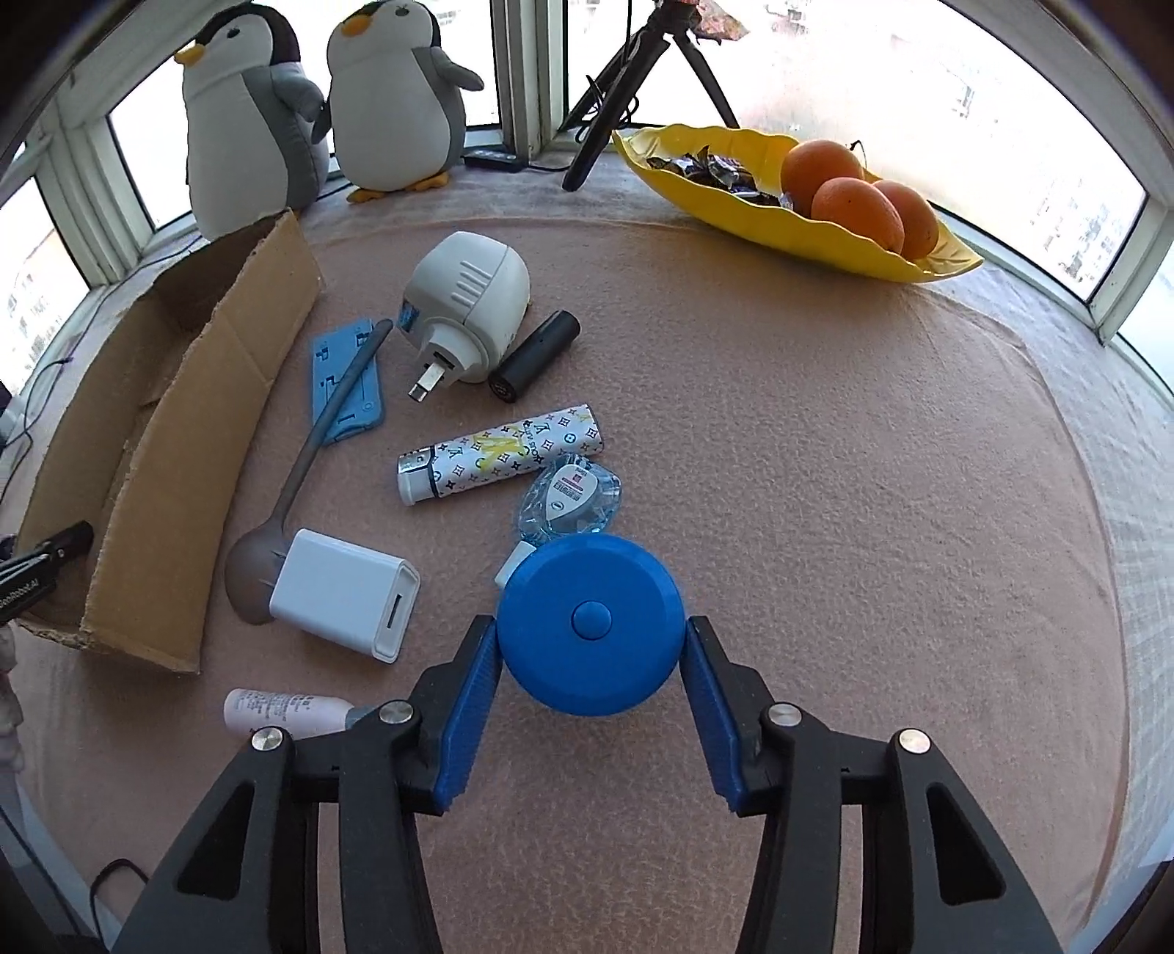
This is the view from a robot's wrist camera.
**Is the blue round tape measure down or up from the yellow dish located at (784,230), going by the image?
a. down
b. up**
a

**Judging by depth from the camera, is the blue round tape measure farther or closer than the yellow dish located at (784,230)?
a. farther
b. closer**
b

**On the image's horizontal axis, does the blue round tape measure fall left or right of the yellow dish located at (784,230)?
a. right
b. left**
b

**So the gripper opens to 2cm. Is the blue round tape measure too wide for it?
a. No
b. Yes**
b

